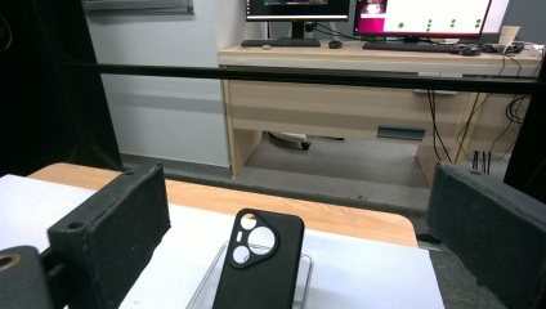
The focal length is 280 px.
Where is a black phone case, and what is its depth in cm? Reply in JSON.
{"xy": [256, 286], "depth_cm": 27.3}
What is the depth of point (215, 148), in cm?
166.7
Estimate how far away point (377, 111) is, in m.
1.349
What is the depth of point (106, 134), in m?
1.527
